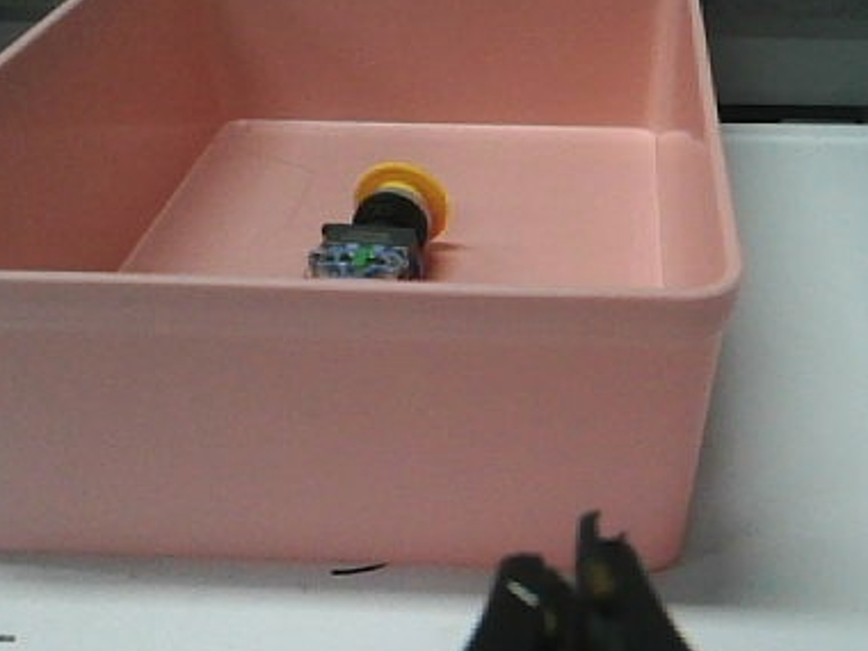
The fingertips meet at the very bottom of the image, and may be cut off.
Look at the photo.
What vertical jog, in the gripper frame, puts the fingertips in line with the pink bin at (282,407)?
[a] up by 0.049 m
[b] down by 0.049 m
b
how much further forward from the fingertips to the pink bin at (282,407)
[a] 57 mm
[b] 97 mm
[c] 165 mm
c
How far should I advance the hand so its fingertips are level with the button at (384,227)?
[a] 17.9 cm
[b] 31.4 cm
b
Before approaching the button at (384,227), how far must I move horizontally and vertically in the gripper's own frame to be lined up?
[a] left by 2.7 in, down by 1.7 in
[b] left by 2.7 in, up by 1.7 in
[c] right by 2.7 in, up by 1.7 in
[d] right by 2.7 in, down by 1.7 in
a
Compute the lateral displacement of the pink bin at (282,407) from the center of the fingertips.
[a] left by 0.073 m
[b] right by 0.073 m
a
